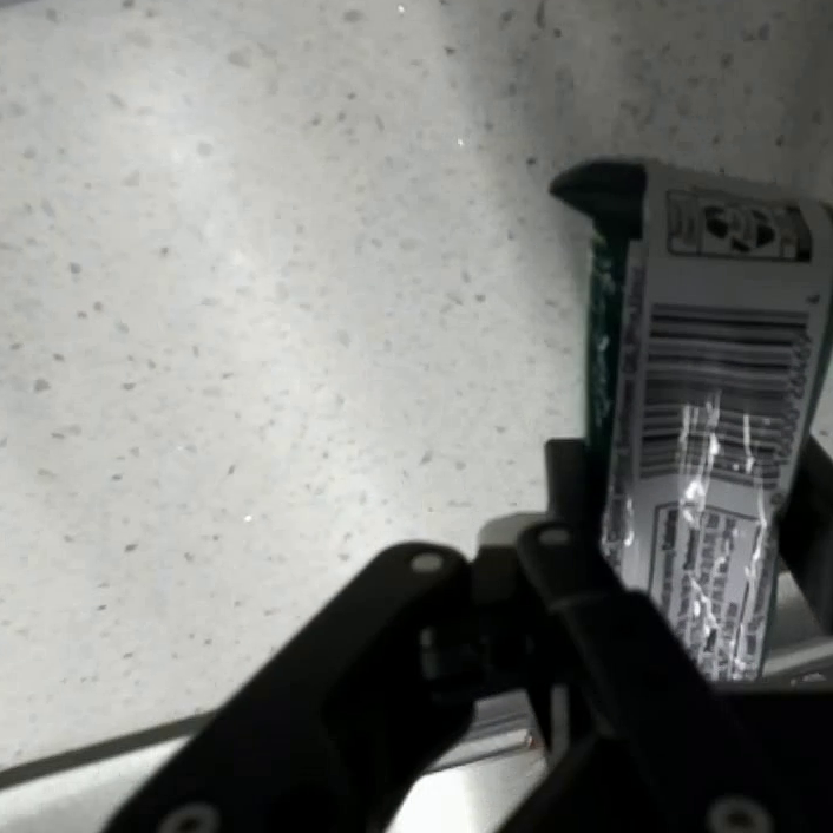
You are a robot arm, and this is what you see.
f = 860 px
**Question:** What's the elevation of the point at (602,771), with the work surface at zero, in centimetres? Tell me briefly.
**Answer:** Relative to the work surface, the height of the point at (602,771) is 13.1 centimeters.

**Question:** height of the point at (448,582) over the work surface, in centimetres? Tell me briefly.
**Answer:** Relative to the work surface, the height of the point at (448,582) is 9.2 centimeters.

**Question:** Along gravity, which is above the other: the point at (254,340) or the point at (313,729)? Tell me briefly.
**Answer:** Of the point at (254,340) and the point at (313,729), the point at (313,729) is higher.

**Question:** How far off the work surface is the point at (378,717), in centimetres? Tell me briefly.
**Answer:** Relative to the work surface, the height of the point at (378,717) is 11.0 centimeters.

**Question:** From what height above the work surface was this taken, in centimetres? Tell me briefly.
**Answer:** The lens's height over the work surface is 18.6 centimeters.

